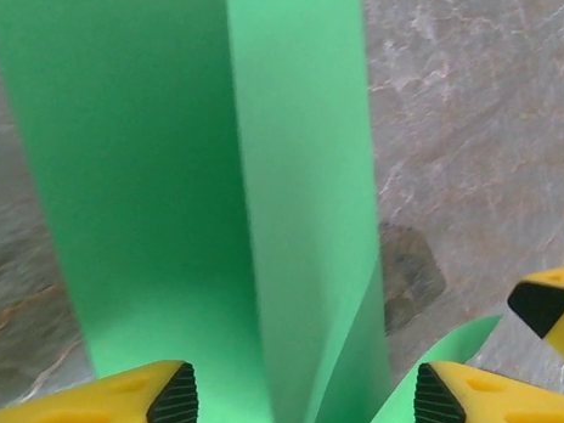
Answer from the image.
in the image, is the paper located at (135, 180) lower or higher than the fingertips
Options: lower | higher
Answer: higher
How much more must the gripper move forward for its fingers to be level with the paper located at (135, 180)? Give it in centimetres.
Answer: 2.9 cm.
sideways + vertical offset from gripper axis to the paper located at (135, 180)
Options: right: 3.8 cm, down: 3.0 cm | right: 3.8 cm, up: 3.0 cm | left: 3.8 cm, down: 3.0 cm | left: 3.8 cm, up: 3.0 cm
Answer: left: 3.8 cm, up: 3.0 cm
